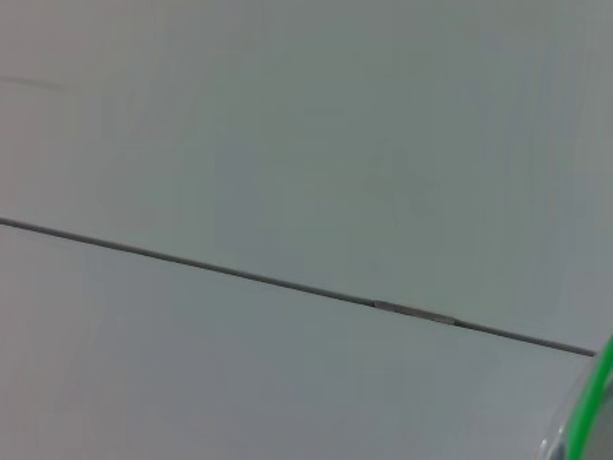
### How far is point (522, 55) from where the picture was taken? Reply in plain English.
The distance from the camera to point (522, 55) is 45.5 centimeters.

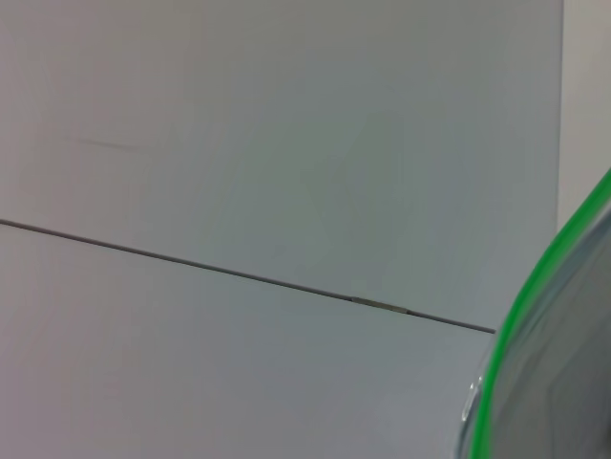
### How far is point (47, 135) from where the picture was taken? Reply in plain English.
The distance from the camera to point (47, 135) is 43.2 centimeters.

